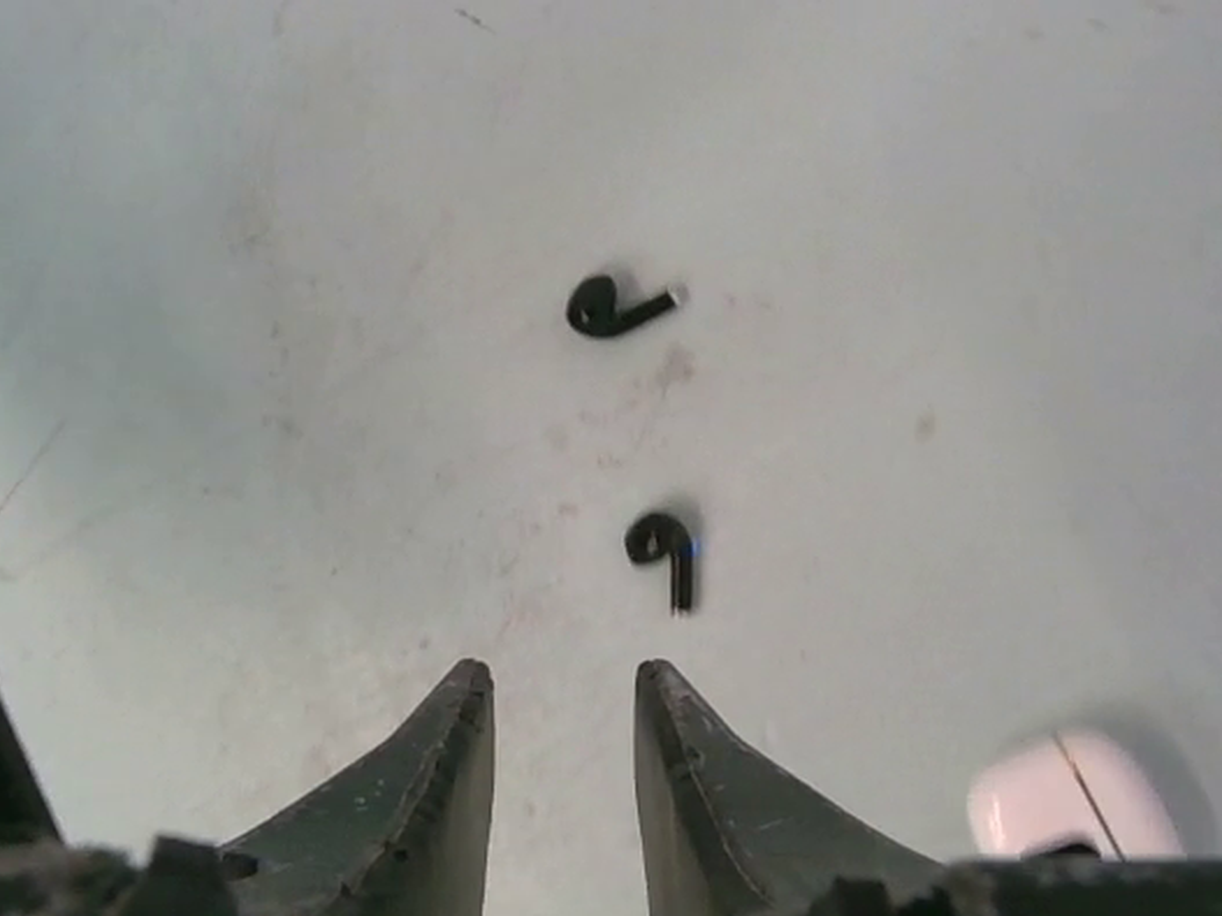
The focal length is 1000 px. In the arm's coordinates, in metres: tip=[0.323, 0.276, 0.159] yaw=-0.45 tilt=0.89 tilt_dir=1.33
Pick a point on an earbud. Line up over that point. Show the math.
Earbud: at (594, 314)
Going straight down, the gripper lands at: (695, 608)
Gap right in the picture ~ -0.027 m
Gap up in the picture ~ 0.085 m
Picture right, in the arm's axes = (cos(yaw), sin(yaw)) = (cos(-0.45), sin(-0.45)) = (0.900, -0.435)
Picture up, in the arm's axes = (-sin(yaw), cos(yaw)) = (0.435, 0.900)
Move = gap right * picture right + gap up * picture up = -0.027 * (0.900, -0.435) + 0.085 * (0.435, 0.900) = (0.013, 0.088) m
Target = tip + move = (0.323, 0.276) + (0.013, 0.088) = (0.336, 0.364) m
Length of the move = sqrt(0.013**2 + 0.088**2) = 0.089 m
Already lined up (within 0.02 m)? 0.089 >= 0.02, so no
